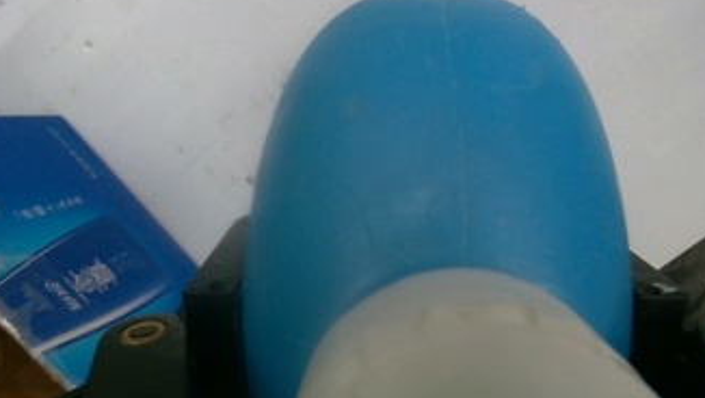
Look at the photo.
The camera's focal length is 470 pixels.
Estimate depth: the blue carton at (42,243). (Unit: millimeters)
Around 262 millimeters
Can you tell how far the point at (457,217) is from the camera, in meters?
Around 0.076 meters
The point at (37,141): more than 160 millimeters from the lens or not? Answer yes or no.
Yes
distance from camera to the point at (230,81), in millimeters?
Around 353 millimeters
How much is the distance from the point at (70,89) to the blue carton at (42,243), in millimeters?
Around 152 millimeters
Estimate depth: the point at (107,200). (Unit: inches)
Around 13.3 inches
